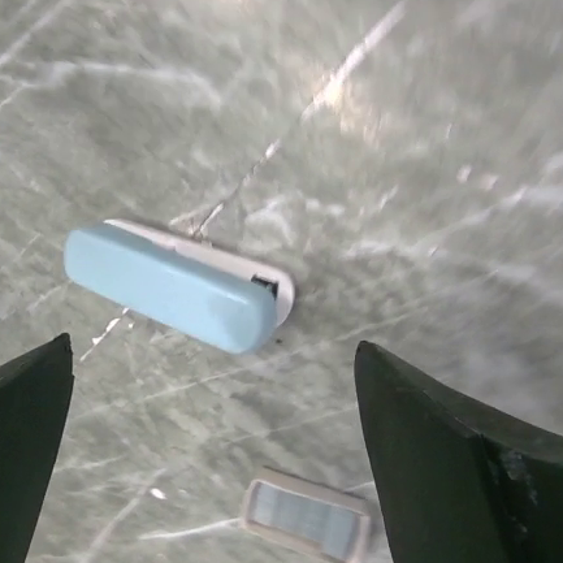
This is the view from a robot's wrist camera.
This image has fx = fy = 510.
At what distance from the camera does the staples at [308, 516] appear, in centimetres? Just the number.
25.2
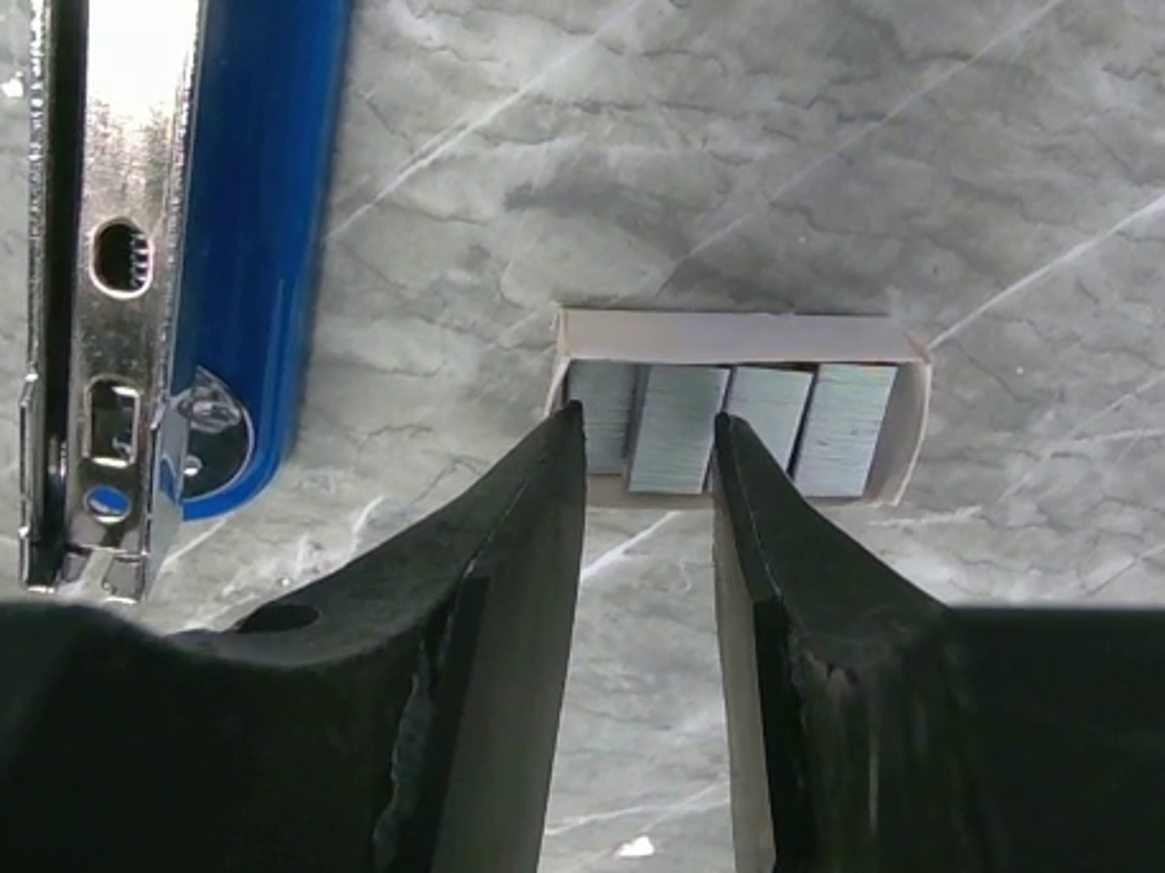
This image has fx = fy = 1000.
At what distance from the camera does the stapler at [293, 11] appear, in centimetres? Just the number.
12.0
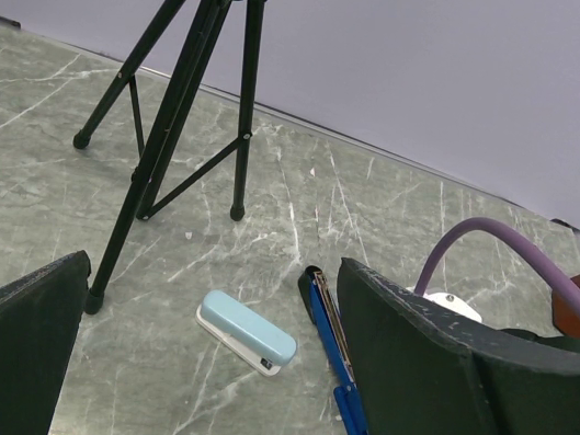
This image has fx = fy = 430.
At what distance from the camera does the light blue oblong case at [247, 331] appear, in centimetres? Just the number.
41.9
